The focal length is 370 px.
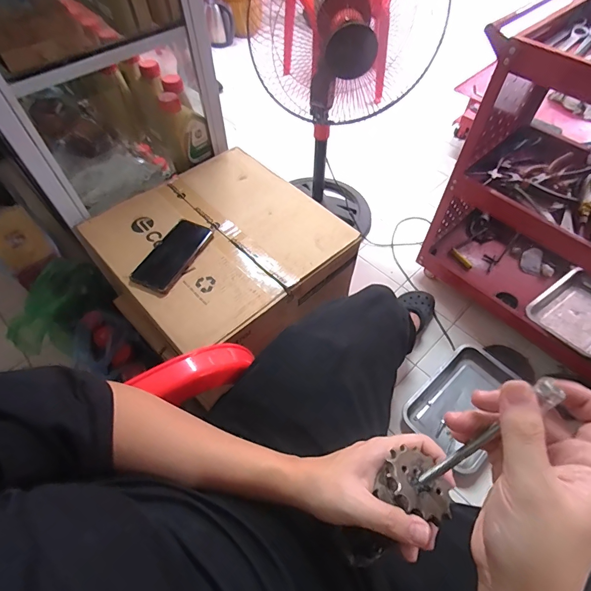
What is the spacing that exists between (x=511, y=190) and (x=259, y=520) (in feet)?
3.31

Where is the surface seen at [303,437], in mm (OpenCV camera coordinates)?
(9, 167, 435)

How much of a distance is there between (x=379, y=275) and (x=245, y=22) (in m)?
2.03

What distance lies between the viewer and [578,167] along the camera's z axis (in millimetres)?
980

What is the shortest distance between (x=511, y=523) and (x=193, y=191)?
78.5cm

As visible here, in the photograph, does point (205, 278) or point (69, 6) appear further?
point (69, 6)

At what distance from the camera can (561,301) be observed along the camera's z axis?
1.16m

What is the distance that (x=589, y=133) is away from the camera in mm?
1534

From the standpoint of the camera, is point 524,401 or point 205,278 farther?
point 205,278

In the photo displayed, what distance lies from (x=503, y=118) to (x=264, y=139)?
1.31 metres

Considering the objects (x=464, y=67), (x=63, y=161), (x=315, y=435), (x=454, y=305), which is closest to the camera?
(x=315, y=435)

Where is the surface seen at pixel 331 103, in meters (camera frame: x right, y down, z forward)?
(0.104, -0.561, 1.082)

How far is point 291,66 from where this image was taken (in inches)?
88.36

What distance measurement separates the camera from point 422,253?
3.864ft

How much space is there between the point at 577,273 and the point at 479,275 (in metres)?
0.29

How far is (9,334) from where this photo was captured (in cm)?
96.9

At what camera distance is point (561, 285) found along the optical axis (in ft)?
3.76

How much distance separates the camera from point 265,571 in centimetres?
26.9

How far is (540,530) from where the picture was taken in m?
0.19

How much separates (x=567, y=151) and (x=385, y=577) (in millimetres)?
1147

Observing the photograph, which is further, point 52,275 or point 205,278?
point 52,275

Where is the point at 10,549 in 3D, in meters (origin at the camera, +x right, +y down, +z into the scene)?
(-0.123, 0.110, 0.160)

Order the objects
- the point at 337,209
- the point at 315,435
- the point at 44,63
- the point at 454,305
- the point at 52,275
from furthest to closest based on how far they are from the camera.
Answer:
the point at 337,209, the point at 454,305, the point at 52,275, the point at 44,63, the point at 315,435
